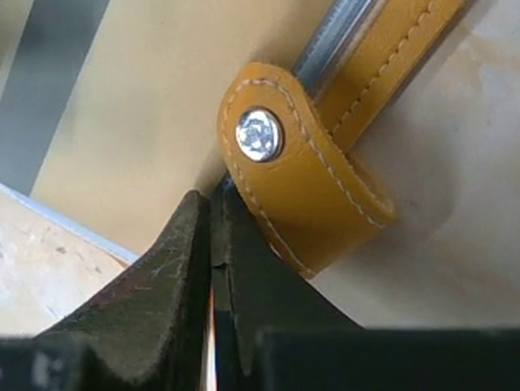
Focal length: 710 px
Where along the depth axis is the snap strap @ x=297, y=173, counting from the camera? A rough figure will do. Reply in plain English. The snap strap @ x=297, y=173 sits 124 millimetres from the camera.
What is the longest dimension of the snap strap @ x=297, y=173? A rough figure will do. Reply in plain English. Taking its longest dimension, the snap strap @ x=297, y=173 measures about 36 millimetres.
Distance from the tan-gold card @ x=155, y=40 to the snap strap @ x=297, y=173? A rough figure will do. Reply in plain English. The Euclidean distance from the snap strap @ x=297, y=173 to the tan-gold card @ x=155, y=40 measures 39 millimetres.
